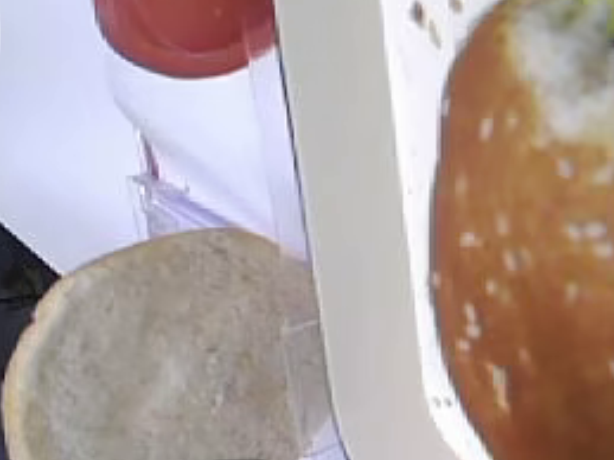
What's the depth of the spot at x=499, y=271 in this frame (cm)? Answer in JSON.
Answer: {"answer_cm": 13.8}
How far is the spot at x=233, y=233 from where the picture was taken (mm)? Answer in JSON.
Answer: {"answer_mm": 328}
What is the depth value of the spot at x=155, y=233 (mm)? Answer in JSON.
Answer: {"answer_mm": 469}
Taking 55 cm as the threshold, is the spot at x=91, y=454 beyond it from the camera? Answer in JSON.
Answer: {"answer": false}
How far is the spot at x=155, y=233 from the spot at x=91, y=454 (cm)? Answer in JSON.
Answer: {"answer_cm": 15.5}
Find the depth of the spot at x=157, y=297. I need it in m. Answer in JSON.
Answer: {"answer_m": 0.321}
